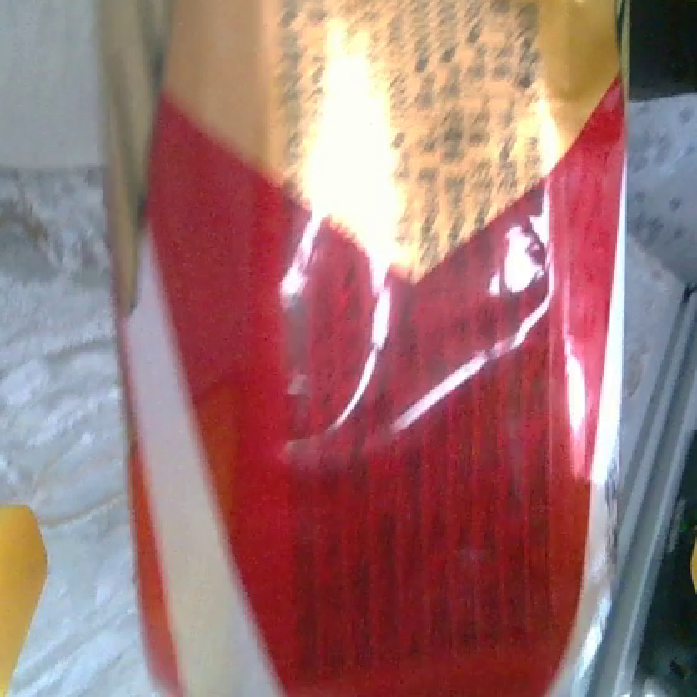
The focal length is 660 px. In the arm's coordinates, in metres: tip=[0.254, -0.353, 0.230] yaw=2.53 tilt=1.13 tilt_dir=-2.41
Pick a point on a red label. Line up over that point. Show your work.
Red label: pixel (384, 449)
Where the gripper would land: (367, 543)
Error right in the picture ≈ -0.012 m, after correcting for the viewing angle (in raw pixels, the point is right of the landing spot)
Error up in the picture ≈ 0.001 m
Picture right, in the arm's axes = (cos(yaw), sin(yaw)) = (cos(2.53), sin(2.53)) = (-0.819, 0.574)
Picture up, in the arm's axes = (-sin(yaw), cos(yaw)) = (-0.574, -0.819)
Move = error right × picture right + error up × picture up = -0.012 × (-0.819, 0.574) + 0.001 × (-0.574, -0.819) = (0.009, -0.008) m
Target = tip + move = (0.254, -0.353) + (0.009, -0.008) = (0.263, -0.361) m
Length of the move = √(0.009² + (-0.008)²) = 0.012 m
Lined up before moving (within 0.02 m)? 0.012 < 0.02, so yes
